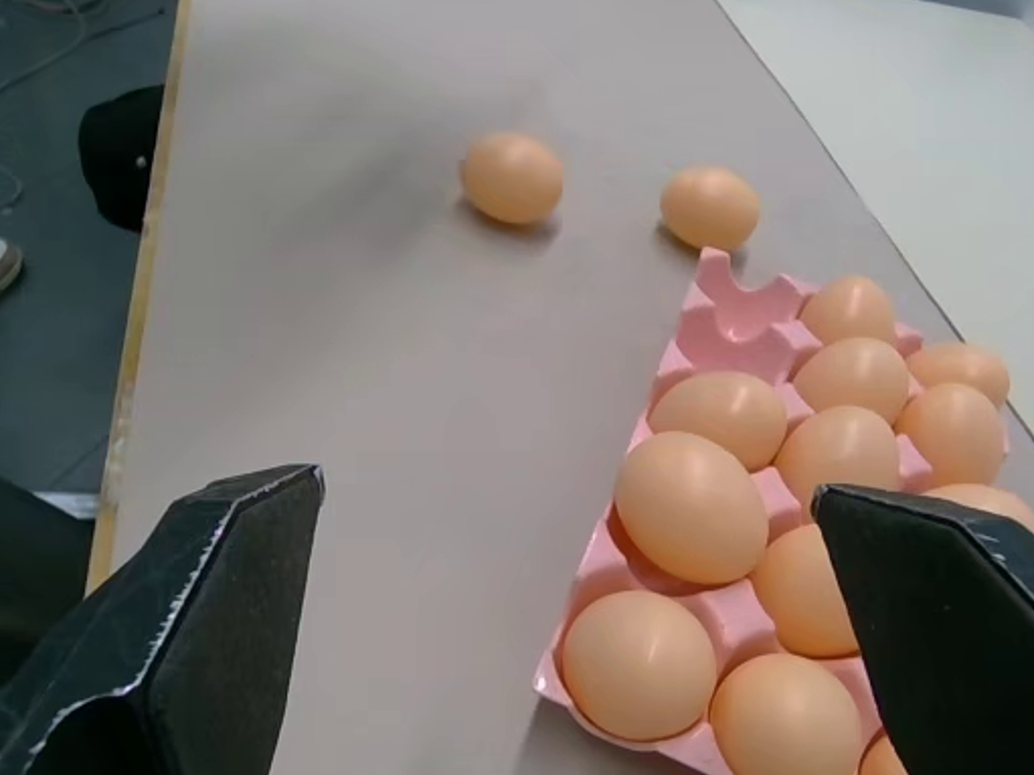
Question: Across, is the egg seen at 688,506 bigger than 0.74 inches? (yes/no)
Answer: yes

